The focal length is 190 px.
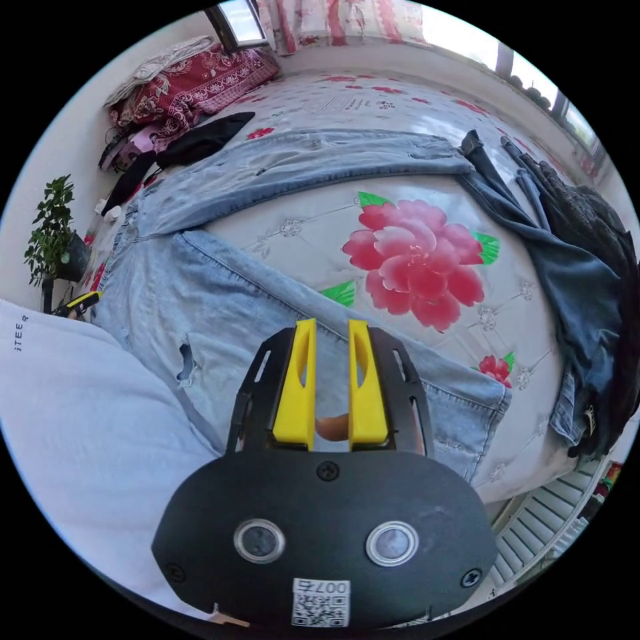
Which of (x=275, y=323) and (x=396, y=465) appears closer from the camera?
(x=396, y=465)

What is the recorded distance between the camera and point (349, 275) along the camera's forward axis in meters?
0.211

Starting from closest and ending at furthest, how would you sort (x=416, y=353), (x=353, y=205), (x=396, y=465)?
(x=396, y=465)
(x=416, y=353)
(x=353, y=205)

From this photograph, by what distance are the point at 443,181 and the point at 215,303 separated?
40.9 cm

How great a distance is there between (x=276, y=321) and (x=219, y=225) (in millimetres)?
208

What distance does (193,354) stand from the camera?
0.202 metres

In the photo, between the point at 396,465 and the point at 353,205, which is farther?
the point at 353,205

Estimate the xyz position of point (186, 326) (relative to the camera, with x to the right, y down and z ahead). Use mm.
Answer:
(-183, -3, 213)

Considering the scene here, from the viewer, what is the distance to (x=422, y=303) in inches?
7.63

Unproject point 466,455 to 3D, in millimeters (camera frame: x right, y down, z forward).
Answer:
(168, 147, 148)

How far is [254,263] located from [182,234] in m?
0.184

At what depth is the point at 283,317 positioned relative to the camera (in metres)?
0.205

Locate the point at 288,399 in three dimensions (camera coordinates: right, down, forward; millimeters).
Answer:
(-14, 29, 71)

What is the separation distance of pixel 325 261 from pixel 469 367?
0.209 m

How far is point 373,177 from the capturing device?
0.235 m

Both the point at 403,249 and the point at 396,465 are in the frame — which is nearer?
the point at 396,465

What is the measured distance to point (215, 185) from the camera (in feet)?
0.939

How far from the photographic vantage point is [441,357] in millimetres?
174

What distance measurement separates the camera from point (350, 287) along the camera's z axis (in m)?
0.208

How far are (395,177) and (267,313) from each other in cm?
29.4

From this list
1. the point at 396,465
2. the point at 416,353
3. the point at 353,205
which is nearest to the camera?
the point at 396,465

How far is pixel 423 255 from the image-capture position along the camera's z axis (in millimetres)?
203

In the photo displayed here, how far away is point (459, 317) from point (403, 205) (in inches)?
6.88
